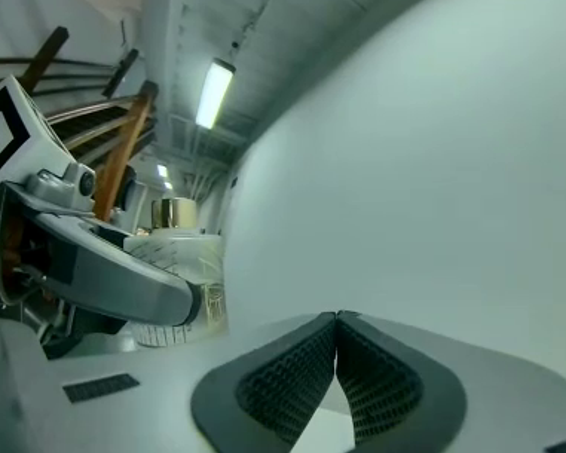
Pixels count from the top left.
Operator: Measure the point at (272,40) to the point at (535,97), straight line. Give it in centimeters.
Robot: About 190.8cm
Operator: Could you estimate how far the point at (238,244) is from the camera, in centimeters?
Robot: About 174.9cm
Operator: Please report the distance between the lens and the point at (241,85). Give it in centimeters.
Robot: About 213.3cm
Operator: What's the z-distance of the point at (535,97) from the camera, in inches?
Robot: About 9.0in
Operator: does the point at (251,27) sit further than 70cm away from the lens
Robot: Yes
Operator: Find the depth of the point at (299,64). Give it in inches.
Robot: About 67.6in
